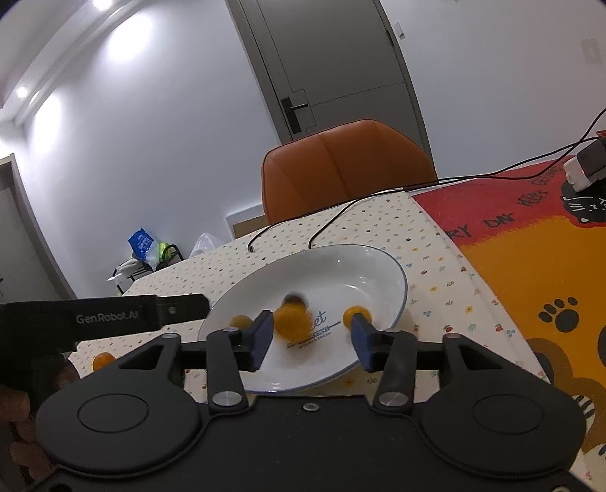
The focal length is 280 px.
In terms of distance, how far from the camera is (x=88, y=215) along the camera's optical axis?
1894mm

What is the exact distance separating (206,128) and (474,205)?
1.715m

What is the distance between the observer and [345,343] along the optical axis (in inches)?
9.49

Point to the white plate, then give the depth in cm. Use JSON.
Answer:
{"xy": [394, 272], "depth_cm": 25.9}

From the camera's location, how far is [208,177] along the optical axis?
5.811 feet

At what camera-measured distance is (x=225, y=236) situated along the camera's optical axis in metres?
1.940

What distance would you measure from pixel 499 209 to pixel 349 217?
26.5 cm

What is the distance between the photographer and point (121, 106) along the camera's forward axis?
5.036ft

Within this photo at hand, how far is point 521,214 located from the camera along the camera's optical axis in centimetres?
32.6

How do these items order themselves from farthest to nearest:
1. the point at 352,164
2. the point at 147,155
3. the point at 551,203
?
the point at 147,155 > the point at 352,164 > the point at 551,203

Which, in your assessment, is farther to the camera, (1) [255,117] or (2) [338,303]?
(1) [255,117]

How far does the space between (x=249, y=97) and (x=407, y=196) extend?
1.461 metres

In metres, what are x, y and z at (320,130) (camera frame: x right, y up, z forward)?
(0.055, 0.737, 1.631)

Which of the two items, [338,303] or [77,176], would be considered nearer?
[338,303]

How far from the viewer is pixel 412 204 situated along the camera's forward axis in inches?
18.47

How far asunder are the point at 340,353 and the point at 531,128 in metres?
0.903

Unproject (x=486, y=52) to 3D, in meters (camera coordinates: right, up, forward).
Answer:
(0.602, 0.681, 0.650)

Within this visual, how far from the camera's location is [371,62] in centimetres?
143.1
